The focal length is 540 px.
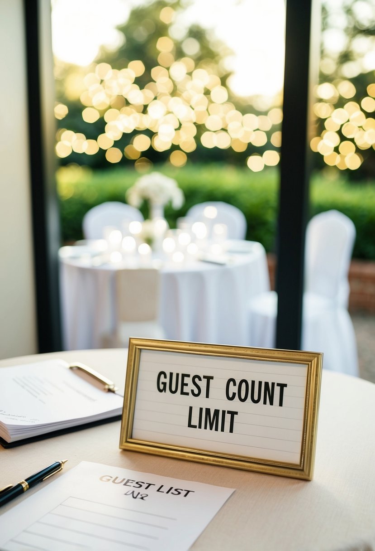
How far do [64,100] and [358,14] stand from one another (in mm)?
5782

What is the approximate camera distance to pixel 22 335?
9.45ft

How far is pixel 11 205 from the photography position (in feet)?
9.00

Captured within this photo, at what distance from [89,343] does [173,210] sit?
3.89m

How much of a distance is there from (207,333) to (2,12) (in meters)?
1.89

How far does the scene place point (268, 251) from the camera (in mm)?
6328

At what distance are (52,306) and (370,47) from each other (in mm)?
6363

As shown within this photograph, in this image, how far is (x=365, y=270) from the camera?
18.0 ft

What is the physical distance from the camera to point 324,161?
7.98 meters

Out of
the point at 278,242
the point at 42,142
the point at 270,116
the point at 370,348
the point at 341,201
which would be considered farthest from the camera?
the point at 270,116

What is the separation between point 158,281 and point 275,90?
6.13m

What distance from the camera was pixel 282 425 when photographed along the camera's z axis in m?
0.77

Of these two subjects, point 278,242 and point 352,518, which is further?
point 278,242

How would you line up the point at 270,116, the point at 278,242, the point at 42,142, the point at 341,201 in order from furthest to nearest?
the point at 270,116
the point at 341,201
the point at 42,142
the point at 278,242

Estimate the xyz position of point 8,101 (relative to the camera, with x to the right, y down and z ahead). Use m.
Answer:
(-0.88, -0.86, 2.67)

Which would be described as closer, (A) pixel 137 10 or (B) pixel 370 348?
(B) pixel 370 348

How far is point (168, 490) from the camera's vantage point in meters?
0.72

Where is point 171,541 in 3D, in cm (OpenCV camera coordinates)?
(-2, 30, 60)

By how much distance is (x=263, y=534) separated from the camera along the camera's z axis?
622 mm

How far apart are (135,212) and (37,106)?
1807 millimetres

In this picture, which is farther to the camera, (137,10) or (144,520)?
(137,10)

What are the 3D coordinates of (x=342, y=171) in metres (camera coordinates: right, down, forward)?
(2.35, -1.56, 8.20)

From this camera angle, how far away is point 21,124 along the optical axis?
2.78 m
